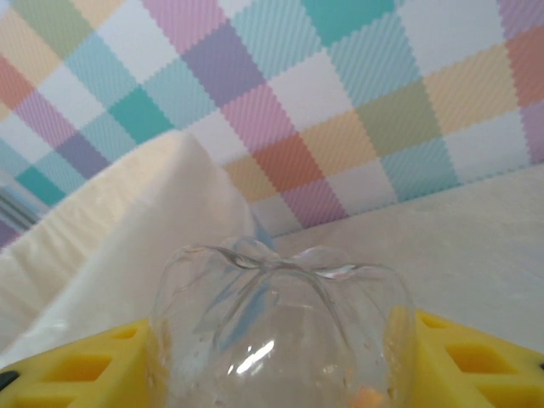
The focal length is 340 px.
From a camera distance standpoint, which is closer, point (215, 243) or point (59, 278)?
point (215, 243)

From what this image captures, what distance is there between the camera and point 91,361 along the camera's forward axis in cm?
6.6

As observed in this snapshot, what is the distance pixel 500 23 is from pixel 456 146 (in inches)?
5.93

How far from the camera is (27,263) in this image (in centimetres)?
33.6

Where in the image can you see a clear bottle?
[280, 320]

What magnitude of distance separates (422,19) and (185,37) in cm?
28.8

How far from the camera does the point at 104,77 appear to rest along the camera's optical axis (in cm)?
50.3

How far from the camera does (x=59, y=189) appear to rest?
2.314 ft

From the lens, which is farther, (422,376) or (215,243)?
(215,243)

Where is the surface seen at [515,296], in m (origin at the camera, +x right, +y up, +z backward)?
(0.245, -0.090, -0.327)

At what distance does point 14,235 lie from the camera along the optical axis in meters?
0.77

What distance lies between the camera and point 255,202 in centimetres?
60.4

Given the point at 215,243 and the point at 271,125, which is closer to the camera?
the point at 215,243

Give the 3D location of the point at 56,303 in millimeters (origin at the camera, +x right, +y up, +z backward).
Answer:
(-94, -43, -146)

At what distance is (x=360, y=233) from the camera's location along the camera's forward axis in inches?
20.08

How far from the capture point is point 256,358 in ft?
0.21

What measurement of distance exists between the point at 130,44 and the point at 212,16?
0.429 ft

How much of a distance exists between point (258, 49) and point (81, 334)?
38.7 cm
